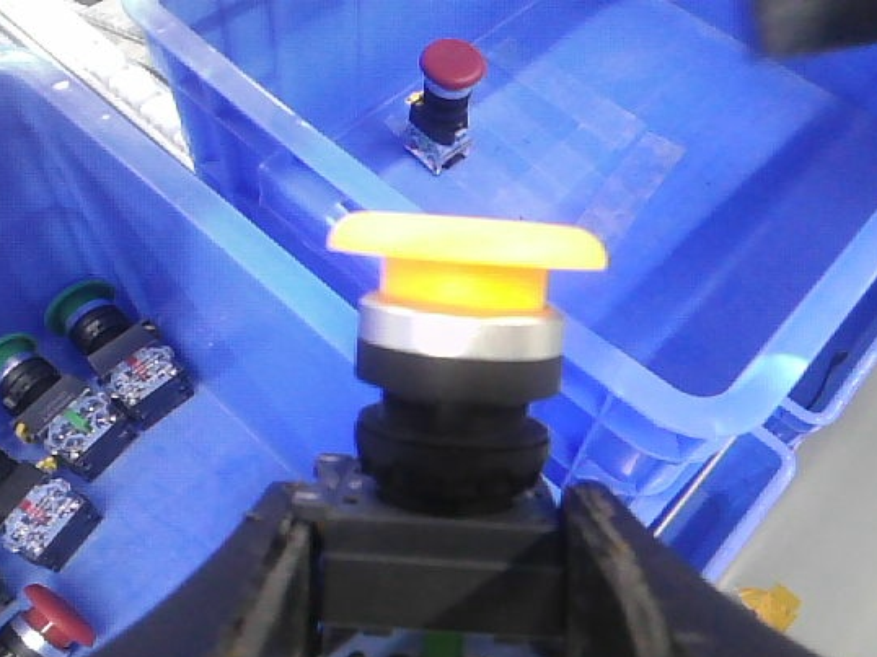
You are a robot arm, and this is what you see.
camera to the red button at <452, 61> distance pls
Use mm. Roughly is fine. 471 millimeters.
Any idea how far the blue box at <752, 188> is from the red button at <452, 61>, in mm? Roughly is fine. 225 millimeters.
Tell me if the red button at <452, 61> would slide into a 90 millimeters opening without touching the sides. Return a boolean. True
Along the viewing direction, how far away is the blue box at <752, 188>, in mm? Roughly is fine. 542 millimeters.
